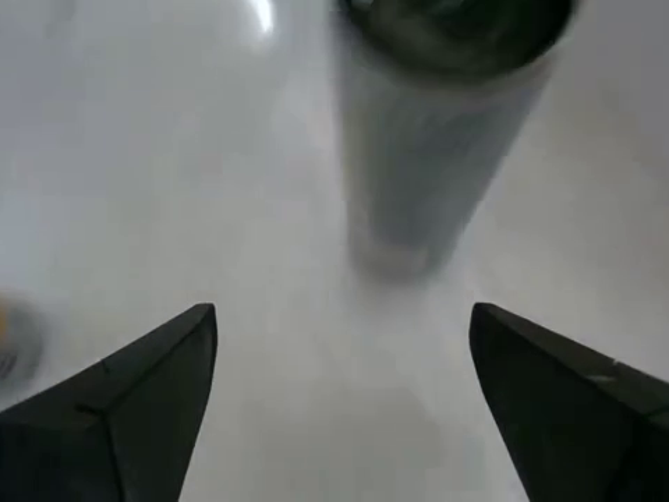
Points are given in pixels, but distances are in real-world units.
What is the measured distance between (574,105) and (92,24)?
0.342 metres

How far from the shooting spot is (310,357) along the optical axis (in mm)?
234

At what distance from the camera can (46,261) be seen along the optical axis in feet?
0.861

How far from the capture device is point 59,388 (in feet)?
0.204

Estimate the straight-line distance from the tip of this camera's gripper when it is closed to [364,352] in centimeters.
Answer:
12.8

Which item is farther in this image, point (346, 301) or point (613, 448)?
point (346, 301)

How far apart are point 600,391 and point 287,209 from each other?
211 mm

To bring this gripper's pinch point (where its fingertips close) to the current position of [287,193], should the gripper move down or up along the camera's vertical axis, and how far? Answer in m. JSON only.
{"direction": "up", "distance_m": 0.053}

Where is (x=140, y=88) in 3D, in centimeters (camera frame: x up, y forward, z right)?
(11.3, 30.3, -13.5)

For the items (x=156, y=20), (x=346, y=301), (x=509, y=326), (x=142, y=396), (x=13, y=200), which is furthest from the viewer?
(x=156, y=20)

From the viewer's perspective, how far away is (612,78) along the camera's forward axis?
28.0 centimetres

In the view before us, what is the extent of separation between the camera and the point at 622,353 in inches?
8.91

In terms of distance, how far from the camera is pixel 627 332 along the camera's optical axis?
229mm

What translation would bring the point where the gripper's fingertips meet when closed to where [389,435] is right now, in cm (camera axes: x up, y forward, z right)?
(-7.1, 10.9, 2.3)

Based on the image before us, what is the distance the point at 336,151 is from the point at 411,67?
0.579ft

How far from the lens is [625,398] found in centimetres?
6.6

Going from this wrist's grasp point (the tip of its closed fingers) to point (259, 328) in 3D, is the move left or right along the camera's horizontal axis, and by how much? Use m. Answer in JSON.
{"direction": "left", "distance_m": 0.043}

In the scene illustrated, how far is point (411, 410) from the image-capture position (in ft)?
0.729

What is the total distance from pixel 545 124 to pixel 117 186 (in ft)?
0.864

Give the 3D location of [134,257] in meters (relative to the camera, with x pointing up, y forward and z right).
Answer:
(-0.004, 0.259, -0.118)

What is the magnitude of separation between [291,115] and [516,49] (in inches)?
7.96

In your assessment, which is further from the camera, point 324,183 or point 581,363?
point 324,183

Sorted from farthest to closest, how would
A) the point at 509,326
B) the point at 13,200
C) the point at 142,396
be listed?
the point at 13,200, the point at 509,326, the point at 142,396

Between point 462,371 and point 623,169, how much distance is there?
0.147 meters

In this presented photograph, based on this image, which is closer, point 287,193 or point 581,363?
point 581,363

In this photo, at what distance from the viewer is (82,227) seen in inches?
10.58

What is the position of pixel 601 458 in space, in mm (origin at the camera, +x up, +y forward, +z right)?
(-31, 69, 40)
